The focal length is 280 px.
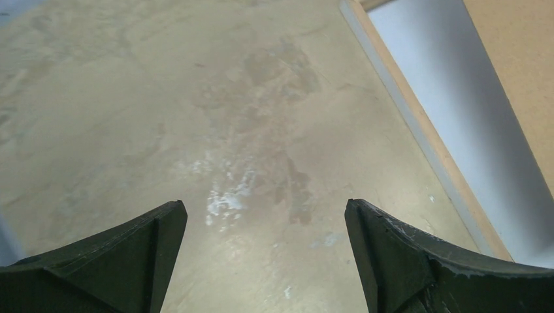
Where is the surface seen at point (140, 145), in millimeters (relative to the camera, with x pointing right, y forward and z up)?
(-163, 324, 16)

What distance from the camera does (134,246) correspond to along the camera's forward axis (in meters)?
0.096

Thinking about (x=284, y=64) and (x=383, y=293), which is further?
(x=284, y=64)

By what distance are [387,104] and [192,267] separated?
29.0cm

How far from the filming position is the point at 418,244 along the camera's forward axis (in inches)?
3.40

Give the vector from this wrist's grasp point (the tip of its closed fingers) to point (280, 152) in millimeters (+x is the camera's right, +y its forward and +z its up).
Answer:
(7, 174, 32)

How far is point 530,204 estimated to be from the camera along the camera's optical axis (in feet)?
1.025

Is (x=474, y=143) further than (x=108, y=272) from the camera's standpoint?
Yes

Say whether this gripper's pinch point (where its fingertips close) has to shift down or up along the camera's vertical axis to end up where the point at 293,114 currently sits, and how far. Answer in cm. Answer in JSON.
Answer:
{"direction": "up", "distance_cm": 7.7}

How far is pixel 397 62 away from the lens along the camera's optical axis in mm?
332

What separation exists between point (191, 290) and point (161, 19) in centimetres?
32.3

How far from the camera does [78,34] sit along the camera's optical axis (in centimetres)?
34.2

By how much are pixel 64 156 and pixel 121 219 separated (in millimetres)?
102

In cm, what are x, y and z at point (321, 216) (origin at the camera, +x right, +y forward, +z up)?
(4.5, 31.3, -6.4)

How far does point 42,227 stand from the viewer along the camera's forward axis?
31.4 centimetres

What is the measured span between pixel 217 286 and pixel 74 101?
27.5 centimetres

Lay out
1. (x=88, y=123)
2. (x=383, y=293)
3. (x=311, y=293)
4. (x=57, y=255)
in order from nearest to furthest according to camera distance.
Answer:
(x=57, y=255) → (x=383, y=293) → (x=311, y=293) → (x=88, y=123)

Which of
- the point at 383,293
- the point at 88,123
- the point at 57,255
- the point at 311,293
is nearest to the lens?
the point at 57,255

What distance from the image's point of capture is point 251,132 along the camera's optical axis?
1.067ft

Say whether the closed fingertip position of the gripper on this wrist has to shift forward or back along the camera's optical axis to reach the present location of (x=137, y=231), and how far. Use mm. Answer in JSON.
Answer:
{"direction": "back", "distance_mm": 49}

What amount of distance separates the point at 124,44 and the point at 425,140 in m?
0.377

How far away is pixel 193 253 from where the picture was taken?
0.309 metres

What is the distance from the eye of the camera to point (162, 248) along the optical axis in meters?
0.119

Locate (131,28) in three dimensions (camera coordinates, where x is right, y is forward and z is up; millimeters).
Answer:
(-184, 342, 161)

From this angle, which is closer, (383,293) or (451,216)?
(383,293)

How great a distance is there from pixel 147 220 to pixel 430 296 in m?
0.099

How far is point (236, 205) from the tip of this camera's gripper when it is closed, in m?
0.174
